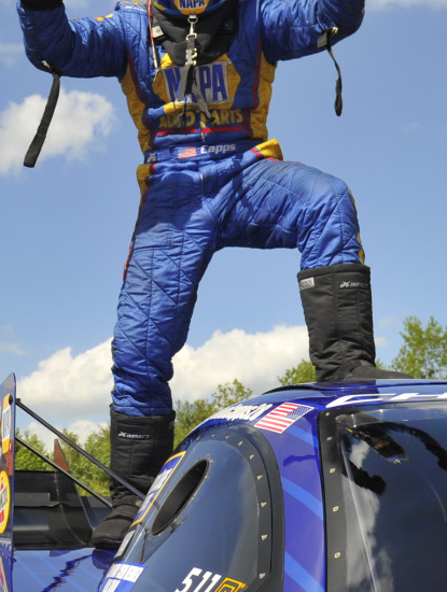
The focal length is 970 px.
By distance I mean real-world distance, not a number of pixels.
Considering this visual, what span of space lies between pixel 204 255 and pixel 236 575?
2.32 m

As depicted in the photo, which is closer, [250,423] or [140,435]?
[250,423]

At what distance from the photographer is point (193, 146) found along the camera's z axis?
150 inches

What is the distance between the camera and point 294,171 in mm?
3612

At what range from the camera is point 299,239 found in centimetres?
349

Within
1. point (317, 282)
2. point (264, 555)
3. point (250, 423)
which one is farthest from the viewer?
point (317, 282)

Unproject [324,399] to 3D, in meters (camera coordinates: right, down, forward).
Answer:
(0.19, 0.19, 1.81)

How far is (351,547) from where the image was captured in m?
1.41

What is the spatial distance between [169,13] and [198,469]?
7.74 feet

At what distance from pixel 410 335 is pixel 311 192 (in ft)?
95.7

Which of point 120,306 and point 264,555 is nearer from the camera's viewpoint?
point 264,555

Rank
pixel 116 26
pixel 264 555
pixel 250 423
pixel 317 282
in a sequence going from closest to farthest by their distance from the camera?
pixel 264 555 → pixel 250 423 → pixel 317 282 → pixel 116 26

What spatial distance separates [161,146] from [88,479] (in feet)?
93.9

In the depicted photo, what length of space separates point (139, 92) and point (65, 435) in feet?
4.69

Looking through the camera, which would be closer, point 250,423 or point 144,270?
point 250,423

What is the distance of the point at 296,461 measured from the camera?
1.59 meters

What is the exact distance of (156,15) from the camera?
12.6ft

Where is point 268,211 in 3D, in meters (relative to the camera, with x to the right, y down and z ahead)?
(0.17, -0.32, 3.61)

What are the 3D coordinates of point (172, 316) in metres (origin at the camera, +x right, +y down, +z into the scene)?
(-0.19, 0.08, 3.73)

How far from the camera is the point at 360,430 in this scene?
63.6 inches

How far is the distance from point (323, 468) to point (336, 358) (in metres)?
1.64

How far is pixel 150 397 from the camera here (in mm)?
3746

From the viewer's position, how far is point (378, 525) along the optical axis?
145 cm
